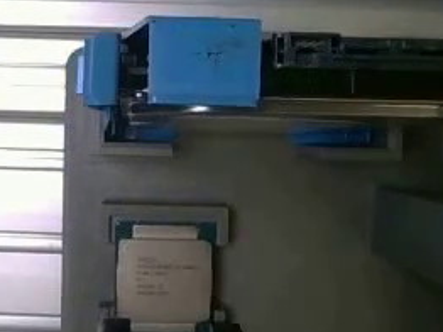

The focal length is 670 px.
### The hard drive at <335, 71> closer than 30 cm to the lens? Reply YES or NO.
YES

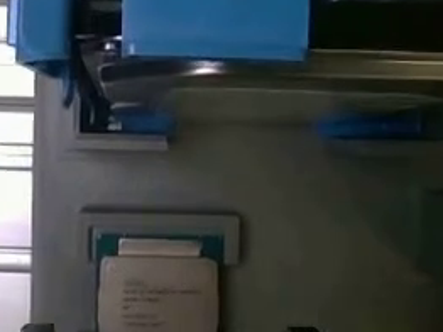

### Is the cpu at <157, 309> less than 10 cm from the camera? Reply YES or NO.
NO

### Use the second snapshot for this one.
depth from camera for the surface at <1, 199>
Approximately 24.6 cm.

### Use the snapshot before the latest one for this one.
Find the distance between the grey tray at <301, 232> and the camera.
31.8 cm, roughly.

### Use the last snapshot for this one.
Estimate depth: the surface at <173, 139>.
Close to 24.5 cm.

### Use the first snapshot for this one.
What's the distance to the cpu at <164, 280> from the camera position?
The cpu at <164, 280> sits about 29.8 cm away.

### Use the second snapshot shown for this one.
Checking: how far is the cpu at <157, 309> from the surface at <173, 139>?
My estimate is 6.1 cm.

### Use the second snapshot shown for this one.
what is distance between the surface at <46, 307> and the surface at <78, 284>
Just about 1.5 cm.

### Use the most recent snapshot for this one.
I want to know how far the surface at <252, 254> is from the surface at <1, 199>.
It's about 9.7 cm.

